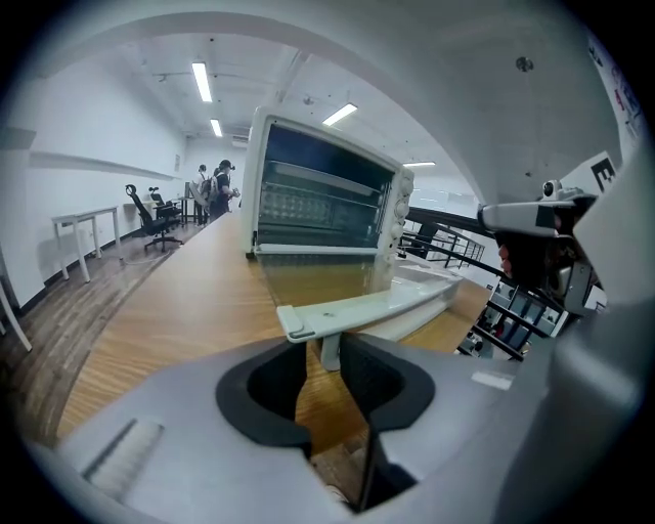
Nearer to camera: the spot at (258, 133), or the spot at (377, 159)?
Answer:
That would be the spot at (258, 133).
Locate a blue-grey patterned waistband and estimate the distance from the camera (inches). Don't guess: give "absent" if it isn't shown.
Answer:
absent
